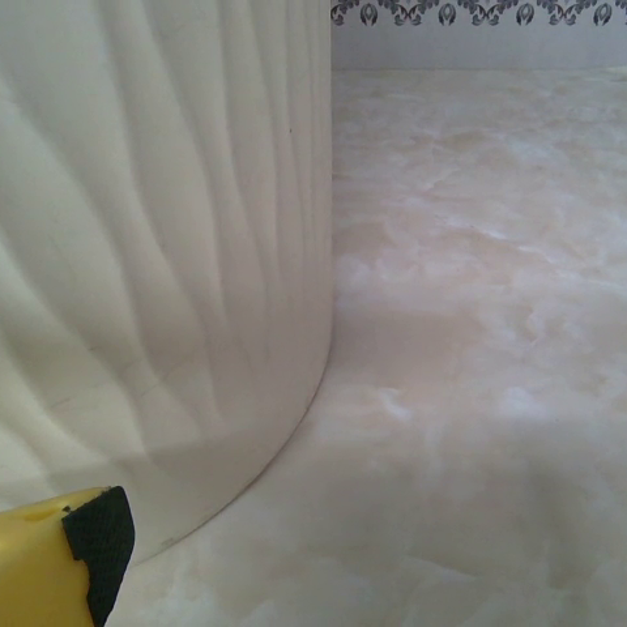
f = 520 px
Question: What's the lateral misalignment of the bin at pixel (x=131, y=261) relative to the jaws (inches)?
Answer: Approximately 1.8 inches left.

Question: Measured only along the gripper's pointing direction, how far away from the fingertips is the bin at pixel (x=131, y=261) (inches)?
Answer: It's 0.8 inches.

